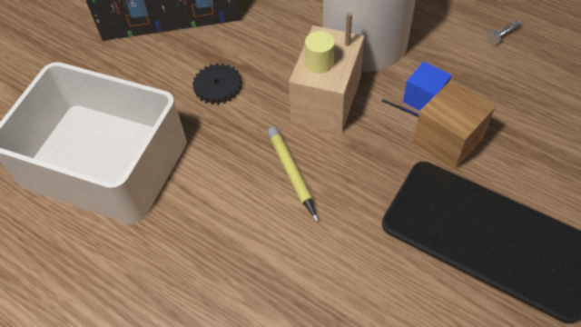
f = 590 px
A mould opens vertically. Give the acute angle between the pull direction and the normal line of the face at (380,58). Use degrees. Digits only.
90

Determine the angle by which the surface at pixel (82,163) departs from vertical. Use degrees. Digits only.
90

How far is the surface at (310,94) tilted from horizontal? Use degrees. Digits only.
90

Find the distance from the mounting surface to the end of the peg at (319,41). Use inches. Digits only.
1.0

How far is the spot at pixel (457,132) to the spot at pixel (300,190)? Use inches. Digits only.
5.3

